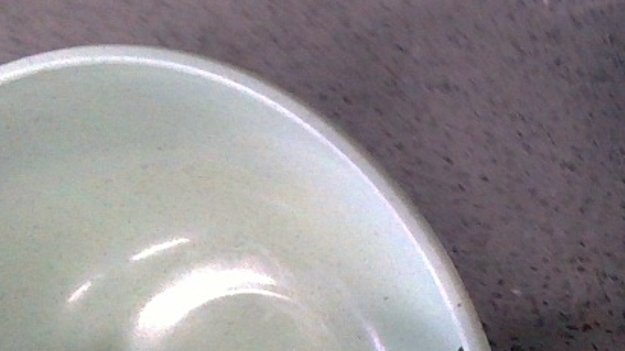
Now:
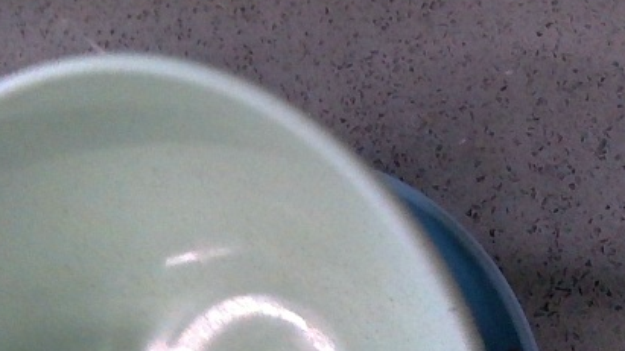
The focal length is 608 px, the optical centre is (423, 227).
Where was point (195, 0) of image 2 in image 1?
out of view
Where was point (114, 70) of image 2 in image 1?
moved
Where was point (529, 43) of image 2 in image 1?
out of view
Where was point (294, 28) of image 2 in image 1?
out of view
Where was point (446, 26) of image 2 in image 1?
out of view
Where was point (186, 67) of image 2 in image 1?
moved
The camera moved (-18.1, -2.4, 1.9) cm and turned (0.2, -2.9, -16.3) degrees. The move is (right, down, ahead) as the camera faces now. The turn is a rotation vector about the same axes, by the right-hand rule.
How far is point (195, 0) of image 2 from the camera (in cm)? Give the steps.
In image 1: out of view, so can't triangulate
Depth by eye: about 22.3 cm
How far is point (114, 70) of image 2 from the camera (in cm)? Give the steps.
In image 1: it moved, so can't triangulate
Depth by eye: about 8.8 cm
